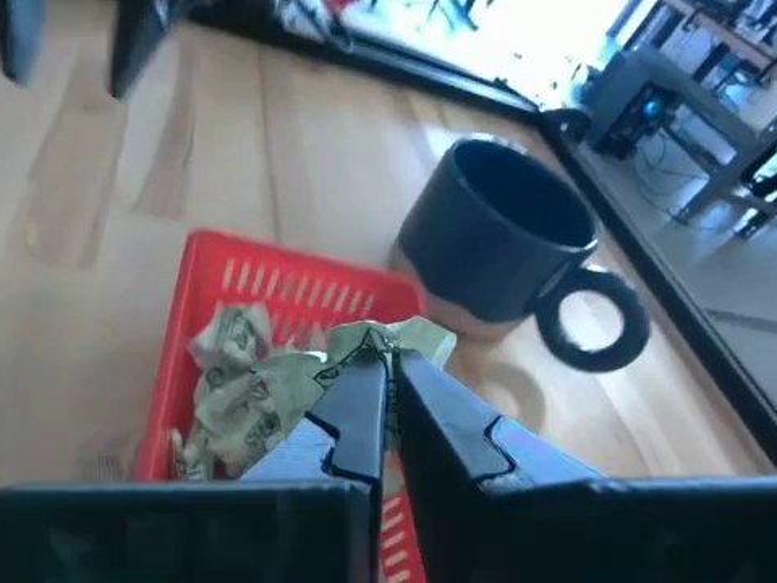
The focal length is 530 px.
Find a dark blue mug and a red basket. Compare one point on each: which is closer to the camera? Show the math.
Dark blue mug: pixel (494, 248), depth ≈ 28.7 cm
Red basket: pixel (314, 290), depth ≈ 25.3 cm
Depths: 25.3 < 28.7
Answer: red basket
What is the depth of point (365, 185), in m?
0.41
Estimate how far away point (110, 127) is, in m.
0.34
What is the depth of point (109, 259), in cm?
27.1
